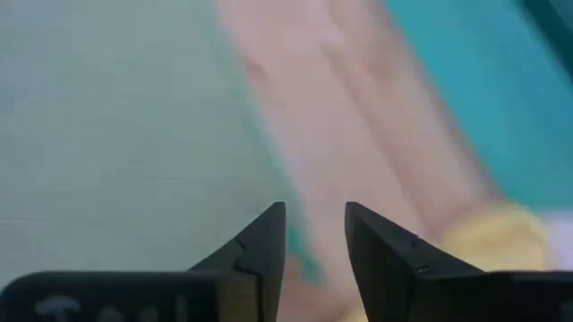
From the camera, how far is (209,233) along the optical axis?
143mm

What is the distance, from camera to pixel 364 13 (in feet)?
0.724

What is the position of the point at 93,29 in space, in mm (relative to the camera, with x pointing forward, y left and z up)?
(154, 104, 71)

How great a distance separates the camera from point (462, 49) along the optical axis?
0.782ft

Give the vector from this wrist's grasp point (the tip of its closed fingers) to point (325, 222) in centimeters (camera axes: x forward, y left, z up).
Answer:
(5.3, -1.1, -1.5)

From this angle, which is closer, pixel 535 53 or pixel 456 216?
pixel 456 216

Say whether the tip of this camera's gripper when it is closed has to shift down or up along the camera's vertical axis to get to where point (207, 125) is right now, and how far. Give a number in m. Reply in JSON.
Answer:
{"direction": "up", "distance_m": 0.039}

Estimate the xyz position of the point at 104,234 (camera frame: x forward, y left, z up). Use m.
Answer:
(0.129, 0.082, -0.032)

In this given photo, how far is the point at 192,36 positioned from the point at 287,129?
79 millimetres

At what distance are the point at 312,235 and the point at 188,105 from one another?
9.8cm

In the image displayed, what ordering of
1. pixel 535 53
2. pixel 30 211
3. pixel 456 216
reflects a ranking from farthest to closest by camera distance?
1. pixel 535 53
2. pixel 456 216
3. pixel 30 211

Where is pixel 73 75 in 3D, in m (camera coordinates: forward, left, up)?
(0.144, 0.107, 0.044)

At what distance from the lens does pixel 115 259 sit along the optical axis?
128 mm

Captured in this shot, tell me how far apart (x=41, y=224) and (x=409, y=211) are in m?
0.191

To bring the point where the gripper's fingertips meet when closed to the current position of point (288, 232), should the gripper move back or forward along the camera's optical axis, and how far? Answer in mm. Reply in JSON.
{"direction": "forward", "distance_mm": 45}

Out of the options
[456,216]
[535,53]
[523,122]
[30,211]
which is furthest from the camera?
[535,53]

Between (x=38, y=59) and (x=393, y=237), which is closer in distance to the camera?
(x=393, y=237)

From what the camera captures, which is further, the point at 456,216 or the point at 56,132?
the point at 456,216

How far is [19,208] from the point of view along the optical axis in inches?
4.82

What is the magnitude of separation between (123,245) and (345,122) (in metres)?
0.140

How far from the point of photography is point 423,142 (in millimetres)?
201

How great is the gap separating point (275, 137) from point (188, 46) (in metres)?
0.073

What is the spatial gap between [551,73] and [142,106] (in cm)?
34.6

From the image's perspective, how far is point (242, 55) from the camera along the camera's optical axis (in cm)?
17.7

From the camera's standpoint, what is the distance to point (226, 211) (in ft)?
0.486

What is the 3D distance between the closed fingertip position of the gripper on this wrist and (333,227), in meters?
0.059

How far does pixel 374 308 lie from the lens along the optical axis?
8.5cm
